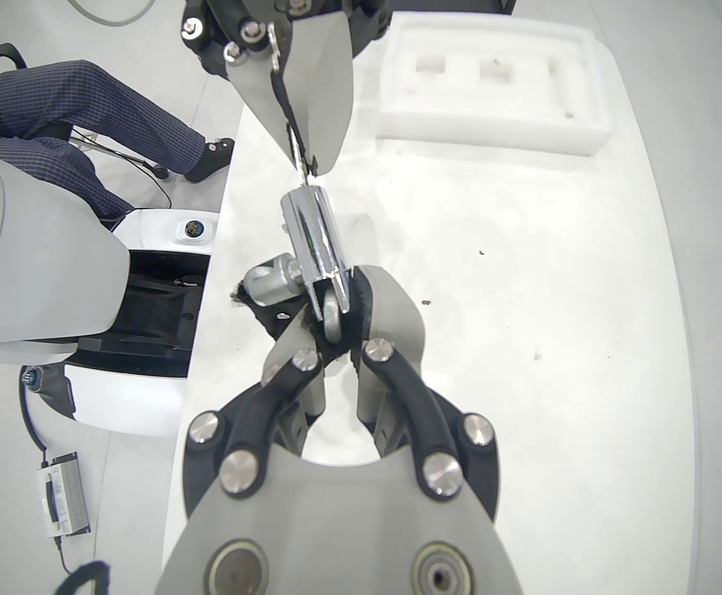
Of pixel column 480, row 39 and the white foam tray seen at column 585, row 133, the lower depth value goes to the white foam tray seen at column 585, row 133.
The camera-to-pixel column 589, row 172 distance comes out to 33.3cm.
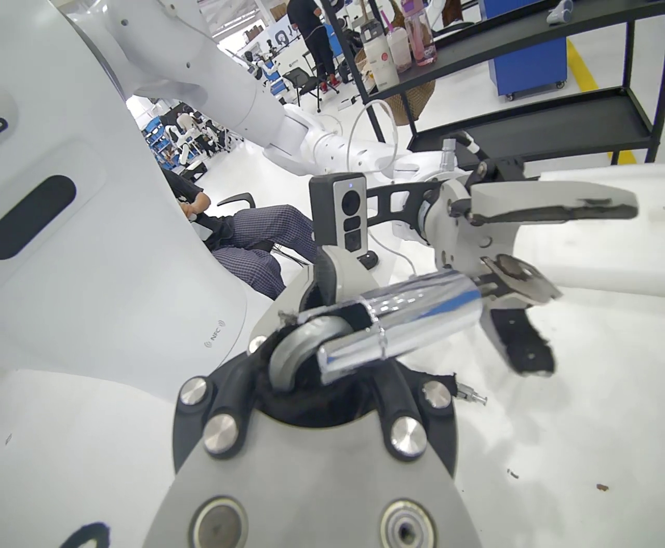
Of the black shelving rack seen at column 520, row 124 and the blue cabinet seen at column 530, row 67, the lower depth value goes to the black shelving rack.
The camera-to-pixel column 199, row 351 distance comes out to 32.5cm.
